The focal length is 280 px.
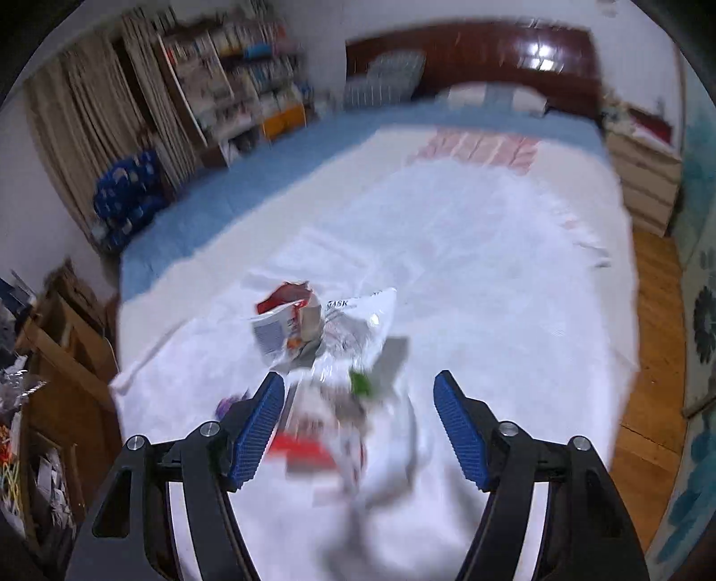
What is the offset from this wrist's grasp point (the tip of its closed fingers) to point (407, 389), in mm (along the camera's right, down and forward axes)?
(44, 43, 123)

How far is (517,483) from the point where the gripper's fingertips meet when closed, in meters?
0.088

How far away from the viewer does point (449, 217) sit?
1.405ft

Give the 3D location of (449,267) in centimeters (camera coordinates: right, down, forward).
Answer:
(12.0, -5.2, 35.1)

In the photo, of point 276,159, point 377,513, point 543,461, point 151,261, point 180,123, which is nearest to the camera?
point 543,461

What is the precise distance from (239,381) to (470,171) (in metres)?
0.592

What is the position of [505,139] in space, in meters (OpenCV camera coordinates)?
(0.410, -0.470, 0.590)

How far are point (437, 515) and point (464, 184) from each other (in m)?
0.542

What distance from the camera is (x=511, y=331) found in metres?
0.258

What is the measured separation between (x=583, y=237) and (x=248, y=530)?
21.11 inches

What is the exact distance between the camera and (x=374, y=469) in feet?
0.671

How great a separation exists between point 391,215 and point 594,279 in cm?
35.1

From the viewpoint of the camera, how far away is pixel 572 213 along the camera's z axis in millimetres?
340

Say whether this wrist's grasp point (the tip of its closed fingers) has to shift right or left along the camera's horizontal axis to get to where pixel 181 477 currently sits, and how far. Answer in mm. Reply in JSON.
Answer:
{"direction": "left", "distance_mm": 55}

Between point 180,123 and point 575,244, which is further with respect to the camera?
point 180,123

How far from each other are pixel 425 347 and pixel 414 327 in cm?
2.9

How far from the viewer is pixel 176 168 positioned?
177.8 cm

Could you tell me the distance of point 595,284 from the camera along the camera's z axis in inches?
9.65

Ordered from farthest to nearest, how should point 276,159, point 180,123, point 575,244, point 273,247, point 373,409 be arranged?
point 180,123 → point 276,159 → point 273,247 → point 575,244 → point 373,409

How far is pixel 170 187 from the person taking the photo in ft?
5.020

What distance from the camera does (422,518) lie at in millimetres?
167

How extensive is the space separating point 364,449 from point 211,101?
2541 mm

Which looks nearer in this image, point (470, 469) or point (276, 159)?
point (470, 469)

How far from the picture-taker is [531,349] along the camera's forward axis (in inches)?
9.38

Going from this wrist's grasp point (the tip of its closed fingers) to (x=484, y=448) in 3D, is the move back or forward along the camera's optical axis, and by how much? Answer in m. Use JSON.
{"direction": "back", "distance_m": 0.061}

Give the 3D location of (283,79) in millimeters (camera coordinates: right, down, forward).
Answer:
(-725, -2153, 1883)

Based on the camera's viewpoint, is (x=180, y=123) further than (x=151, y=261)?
Yes
